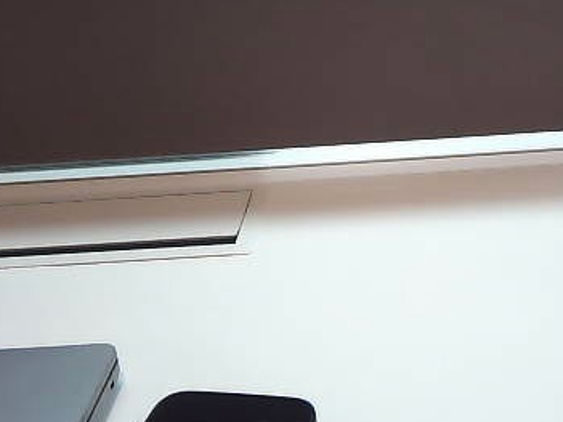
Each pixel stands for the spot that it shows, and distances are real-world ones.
Pixel (x=361, y=85) from pixel (x=79, y=177), distance? Reply in plain English.
They're about 27.4 centimetres apart.
Give me the range from the camera to pixel (x=384, y=106). Reply in plain English.
I'd say 61.0 centimetres.
For this photo, is pixel (x=10, y=320) or pixel (x=79, y=177) closer to the camera? Reply in plain English.
Pixel (x=10, y=320) sits closer.
pixel (x=183, y=2) vs pixel (x=180, y=400), which is further away
Reply in plain English.
My answer is pixel (x=183, y=2).
Measure how far pixel (x=183, y=2) and pixel (x=10, y=320) are from each other. Reply in plain English.
About 26.8 centimetres, straight-line.
